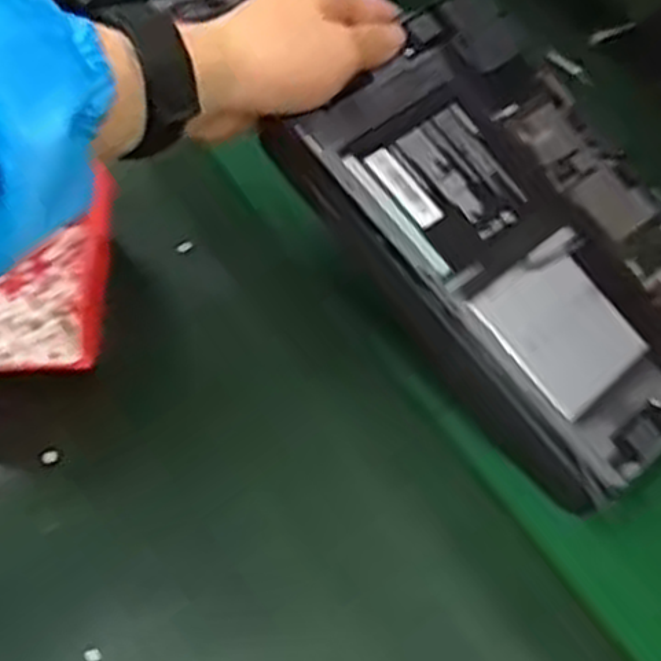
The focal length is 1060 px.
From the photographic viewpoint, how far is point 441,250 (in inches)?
20.56

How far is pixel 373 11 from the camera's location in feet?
1.81

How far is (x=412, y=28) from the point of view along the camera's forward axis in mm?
580

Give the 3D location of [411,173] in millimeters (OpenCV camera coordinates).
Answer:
(40, -76, 537)

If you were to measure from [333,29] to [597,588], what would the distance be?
11.24 inches

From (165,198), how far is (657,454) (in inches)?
11.50

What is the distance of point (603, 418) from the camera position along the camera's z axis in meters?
0.51

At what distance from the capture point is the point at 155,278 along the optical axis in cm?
58.6

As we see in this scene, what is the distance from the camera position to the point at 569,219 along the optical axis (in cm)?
55.9

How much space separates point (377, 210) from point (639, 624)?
0.23 meters

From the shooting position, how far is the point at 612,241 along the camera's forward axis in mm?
561

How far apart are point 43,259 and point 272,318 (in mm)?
124

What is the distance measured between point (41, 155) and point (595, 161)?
31.5 cm

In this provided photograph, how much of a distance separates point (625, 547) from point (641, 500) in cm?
3.0

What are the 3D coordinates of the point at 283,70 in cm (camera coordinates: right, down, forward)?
(-2.0, -11.4, 48.8)

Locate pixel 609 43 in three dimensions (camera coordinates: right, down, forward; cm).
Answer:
(19.5, -19.9, 76.4)

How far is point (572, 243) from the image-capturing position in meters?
0.55

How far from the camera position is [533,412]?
508 millimetres
